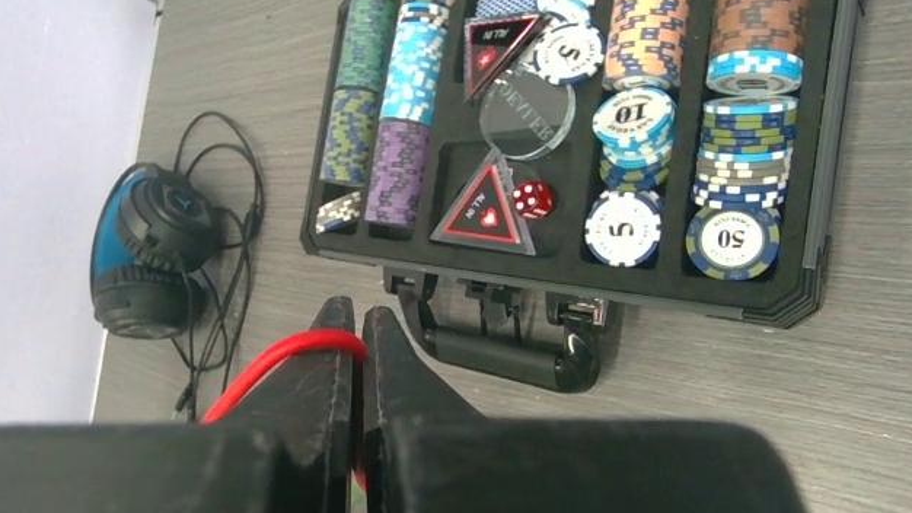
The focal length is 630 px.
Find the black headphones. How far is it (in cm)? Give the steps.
Pixel: (159, 222)
Opposite edges: (130, 336), (177, 173)
Apparent size = √((177 - 130)² + (336 - 173)²) = 170 px
Actual size ≈ 16.6 cm
Depth = focal length × actual size / apparent size = 630 × 16.6 / 170 = 61.5 cm
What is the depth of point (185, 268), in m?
0.59
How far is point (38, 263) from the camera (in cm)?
78.4
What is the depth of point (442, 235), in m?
0.41
